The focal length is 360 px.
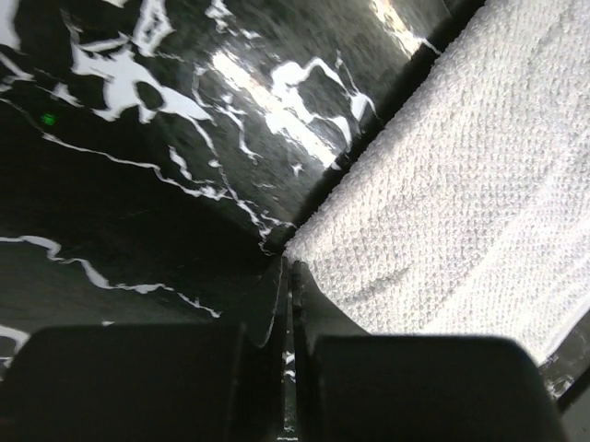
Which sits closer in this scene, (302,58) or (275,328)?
(275,328)

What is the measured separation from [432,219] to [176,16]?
12.9cm

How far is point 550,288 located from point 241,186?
0.213m

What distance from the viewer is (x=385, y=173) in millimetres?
147

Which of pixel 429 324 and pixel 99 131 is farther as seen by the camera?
pixel 429 324

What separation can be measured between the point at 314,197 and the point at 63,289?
0.317 ft

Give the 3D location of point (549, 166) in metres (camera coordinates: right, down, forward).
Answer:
(0.128, -0.029, 0.180)

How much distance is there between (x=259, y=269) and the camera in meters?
0.150

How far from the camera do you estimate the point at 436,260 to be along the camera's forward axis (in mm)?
176

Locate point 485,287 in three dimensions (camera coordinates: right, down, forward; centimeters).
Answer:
(10.8, 3.6, 20.3)

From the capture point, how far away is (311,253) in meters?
0.150

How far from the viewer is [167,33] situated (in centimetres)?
10.4

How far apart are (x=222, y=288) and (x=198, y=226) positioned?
30mm

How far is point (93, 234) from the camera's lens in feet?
0.391

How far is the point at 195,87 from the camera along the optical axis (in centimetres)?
11.3

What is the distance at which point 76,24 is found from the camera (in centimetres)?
9.6

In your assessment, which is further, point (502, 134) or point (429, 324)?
point (429, 324)

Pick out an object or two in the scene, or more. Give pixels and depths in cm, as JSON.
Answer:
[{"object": "towel", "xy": [461, 184], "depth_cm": 16.3}]
